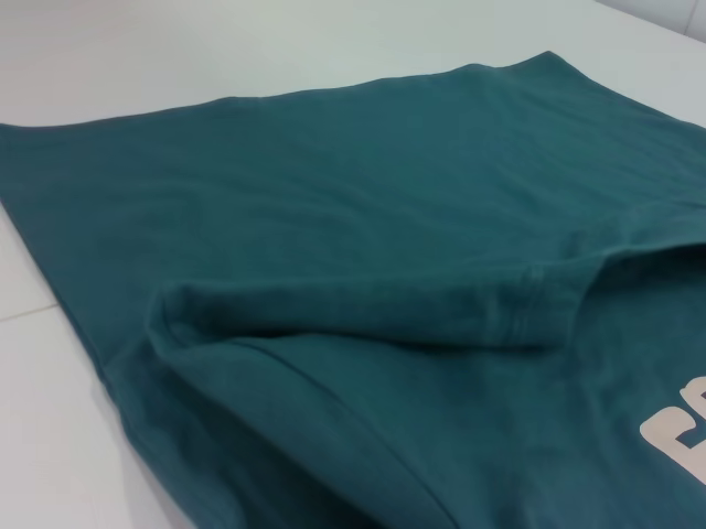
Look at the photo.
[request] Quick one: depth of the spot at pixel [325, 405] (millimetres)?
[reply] 266 mm
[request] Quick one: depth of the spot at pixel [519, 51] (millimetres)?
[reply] 706 mm
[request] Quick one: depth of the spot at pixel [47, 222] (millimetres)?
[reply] 361 mm
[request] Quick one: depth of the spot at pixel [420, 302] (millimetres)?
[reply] 295 mm
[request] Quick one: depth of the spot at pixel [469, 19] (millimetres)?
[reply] 782 mm
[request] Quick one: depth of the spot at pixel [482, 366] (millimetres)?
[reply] 306 mm
